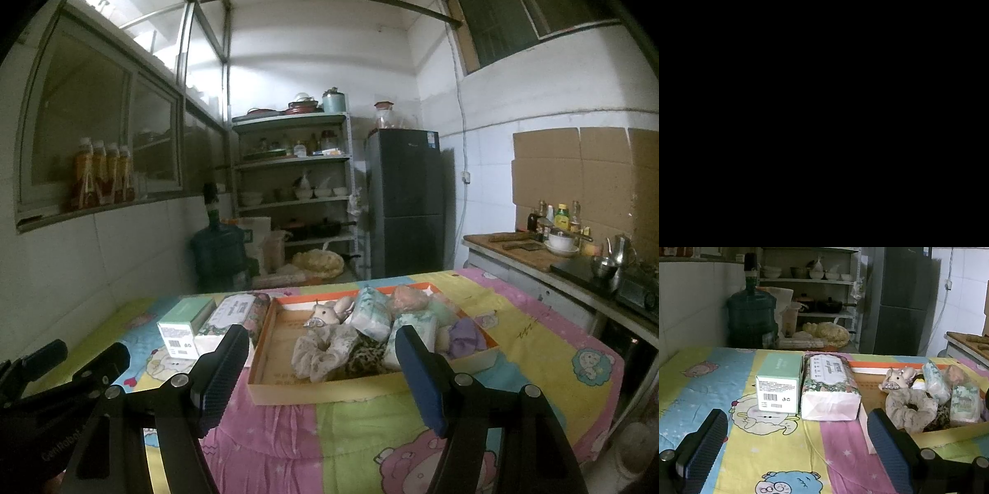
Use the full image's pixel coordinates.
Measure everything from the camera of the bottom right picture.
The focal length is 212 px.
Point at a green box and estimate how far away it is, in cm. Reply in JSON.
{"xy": [778, 385], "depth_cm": 31.0}
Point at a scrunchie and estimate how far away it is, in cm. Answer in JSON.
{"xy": [911, 409], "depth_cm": 29.5}
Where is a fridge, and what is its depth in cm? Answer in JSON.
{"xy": [899, 296], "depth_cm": 186.5}
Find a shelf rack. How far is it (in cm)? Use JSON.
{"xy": [811, 268], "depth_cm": 200.2}
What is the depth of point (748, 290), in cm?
106.4
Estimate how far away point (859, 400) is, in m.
0.295
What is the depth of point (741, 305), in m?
1.041
